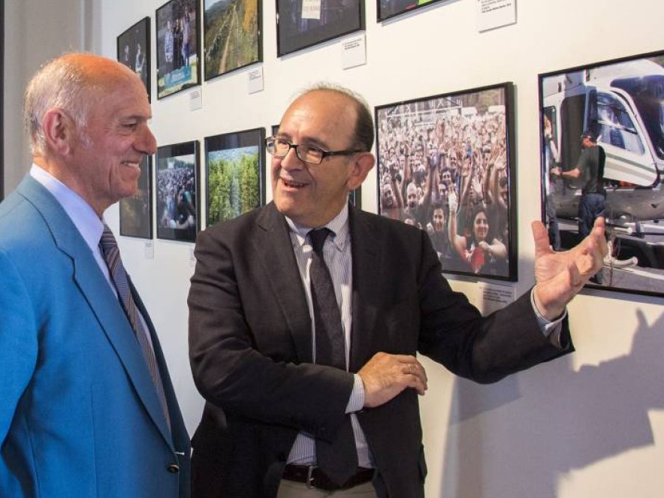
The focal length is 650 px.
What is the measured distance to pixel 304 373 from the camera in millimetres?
1509

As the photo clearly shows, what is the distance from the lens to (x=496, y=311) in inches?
68.6

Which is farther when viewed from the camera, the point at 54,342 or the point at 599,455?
the point at 599,455

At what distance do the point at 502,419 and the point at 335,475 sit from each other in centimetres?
57

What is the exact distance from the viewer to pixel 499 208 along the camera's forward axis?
5.84 ft

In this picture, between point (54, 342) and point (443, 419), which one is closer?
point (54, 342)

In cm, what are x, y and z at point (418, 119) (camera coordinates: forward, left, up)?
(202, -27, 41)

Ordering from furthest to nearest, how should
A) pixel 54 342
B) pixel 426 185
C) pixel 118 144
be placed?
pixel 426 185 > pixel 118 144 > pixel 54 342

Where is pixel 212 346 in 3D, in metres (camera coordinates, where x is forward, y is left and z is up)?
(1.58, 0.28, -0.23)

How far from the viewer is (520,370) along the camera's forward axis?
5.38 feet

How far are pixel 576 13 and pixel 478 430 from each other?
119 cm

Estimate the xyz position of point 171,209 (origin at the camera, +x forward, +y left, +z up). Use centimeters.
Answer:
(381, 92, 23)

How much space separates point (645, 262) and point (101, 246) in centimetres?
124

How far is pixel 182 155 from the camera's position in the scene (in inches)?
146

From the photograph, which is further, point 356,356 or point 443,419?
point 443,419

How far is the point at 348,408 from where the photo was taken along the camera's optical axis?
152 cm

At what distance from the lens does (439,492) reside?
2055mm

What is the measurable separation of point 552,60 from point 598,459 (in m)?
1.01

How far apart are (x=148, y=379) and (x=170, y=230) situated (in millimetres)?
2483

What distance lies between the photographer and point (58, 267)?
130cm

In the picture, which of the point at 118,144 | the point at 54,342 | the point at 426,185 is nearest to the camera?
the point at 54,342

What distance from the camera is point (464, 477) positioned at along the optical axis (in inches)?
77.7

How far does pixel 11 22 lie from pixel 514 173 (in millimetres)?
4659
